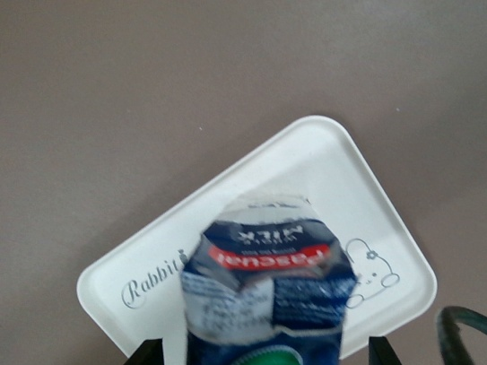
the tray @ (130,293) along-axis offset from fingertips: 18.1 centimeters
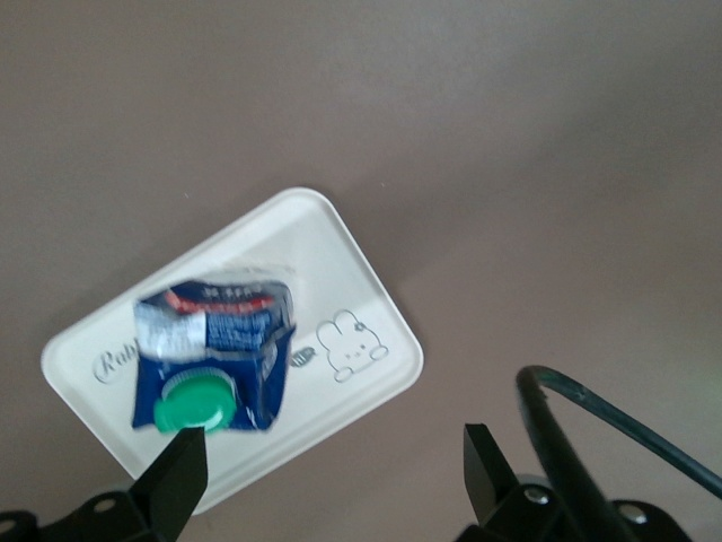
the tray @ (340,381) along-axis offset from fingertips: 25.4 centimeters
